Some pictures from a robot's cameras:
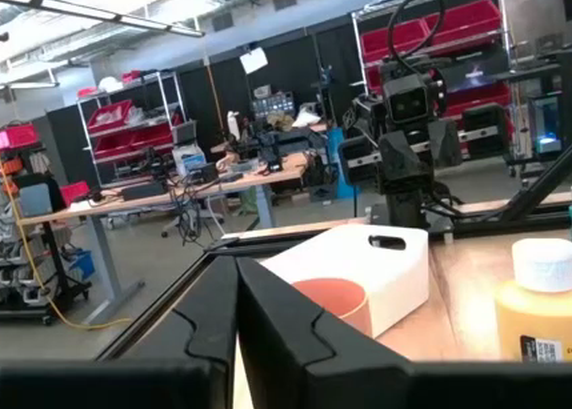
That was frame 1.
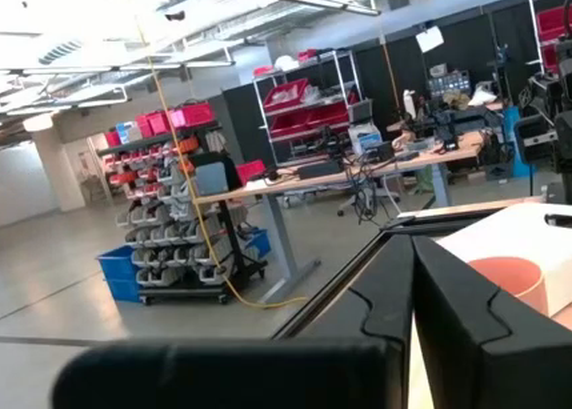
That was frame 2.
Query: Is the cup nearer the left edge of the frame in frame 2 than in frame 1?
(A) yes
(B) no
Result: B
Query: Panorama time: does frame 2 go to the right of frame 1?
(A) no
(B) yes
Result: A
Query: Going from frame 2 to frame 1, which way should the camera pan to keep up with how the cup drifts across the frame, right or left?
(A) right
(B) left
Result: B
